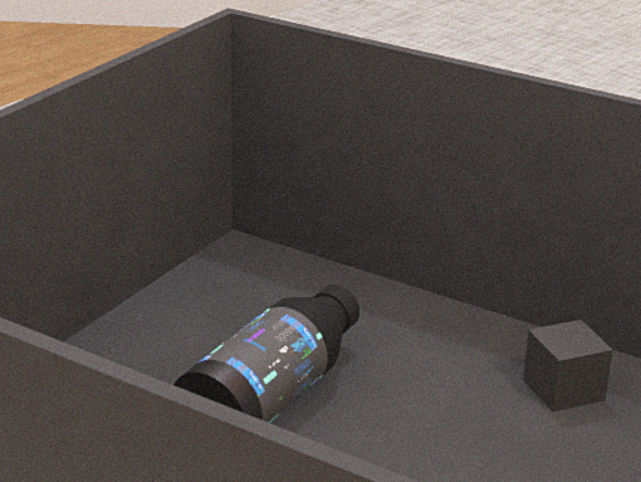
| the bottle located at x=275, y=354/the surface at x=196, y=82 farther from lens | the surface at x=196, y=82 |
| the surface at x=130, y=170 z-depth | 0.869 m |
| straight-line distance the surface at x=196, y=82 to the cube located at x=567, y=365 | 0.314 m |
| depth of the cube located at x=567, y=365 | 0.788 m |
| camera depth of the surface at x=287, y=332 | 0.777 m |
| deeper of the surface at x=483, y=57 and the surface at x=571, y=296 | the surface at x=483, y=57 |
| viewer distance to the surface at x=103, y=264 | 0.871 m |
